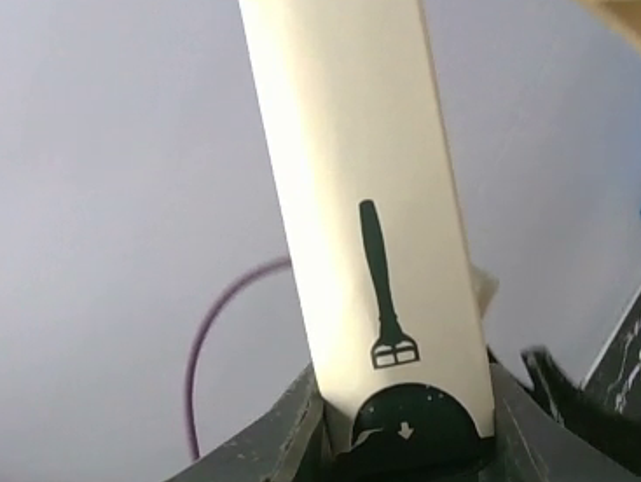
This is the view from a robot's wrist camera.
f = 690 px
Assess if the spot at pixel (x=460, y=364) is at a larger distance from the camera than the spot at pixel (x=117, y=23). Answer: no
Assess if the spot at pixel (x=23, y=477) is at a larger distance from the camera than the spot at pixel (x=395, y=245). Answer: yes
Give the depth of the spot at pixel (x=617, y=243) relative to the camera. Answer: 794 millimetres
